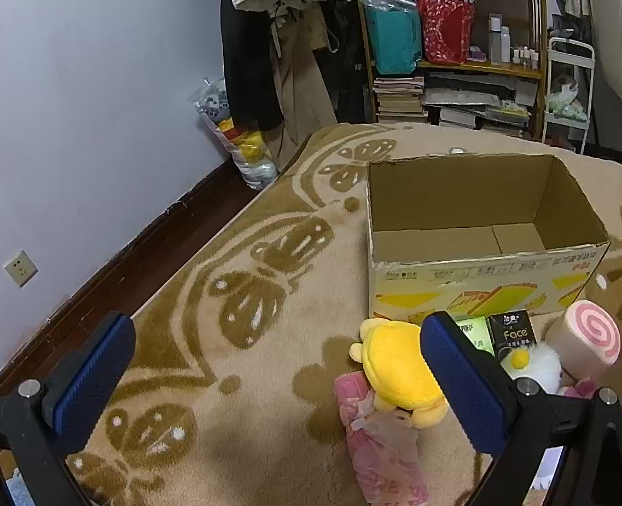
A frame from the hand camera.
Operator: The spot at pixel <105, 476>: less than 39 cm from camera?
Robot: yes
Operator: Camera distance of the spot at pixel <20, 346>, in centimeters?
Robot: The camera is 76.9 cm from the spot at pixel <20, 346>.
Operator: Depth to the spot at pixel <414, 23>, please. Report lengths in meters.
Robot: About 0.928 m.
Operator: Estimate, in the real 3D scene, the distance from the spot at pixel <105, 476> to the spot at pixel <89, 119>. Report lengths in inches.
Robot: 39.9 in or so.
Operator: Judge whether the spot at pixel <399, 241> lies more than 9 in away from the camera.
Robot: yes
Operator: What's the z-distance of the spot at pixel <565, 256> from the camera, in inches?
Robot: It's roughly 9.4 in from the lens.
